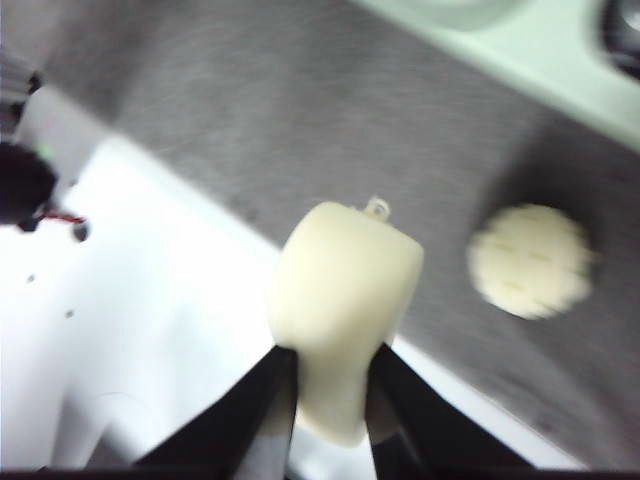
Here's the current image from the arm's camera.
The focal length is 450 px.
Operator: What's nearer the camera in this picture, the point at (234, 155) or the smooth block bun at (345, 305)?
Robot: the smooth block bun at (345, 305)
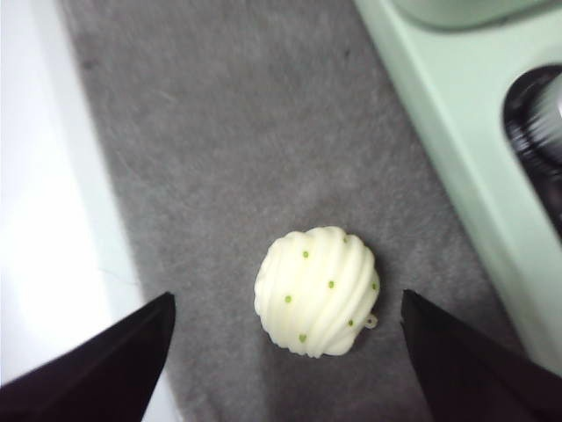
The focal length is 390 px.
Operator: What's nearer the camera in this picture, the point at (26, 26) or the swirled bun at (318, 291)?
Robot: the swirled bun at (318, 291)
